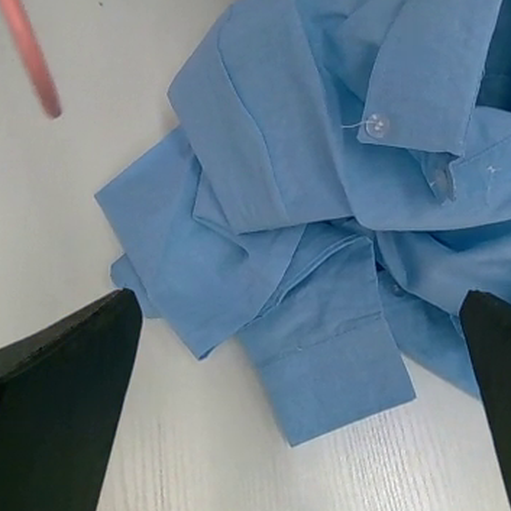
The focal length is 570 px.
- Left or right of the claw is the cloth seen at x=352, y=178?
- Right
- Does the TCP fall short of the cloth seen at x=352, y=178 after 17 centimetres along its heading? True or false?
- False
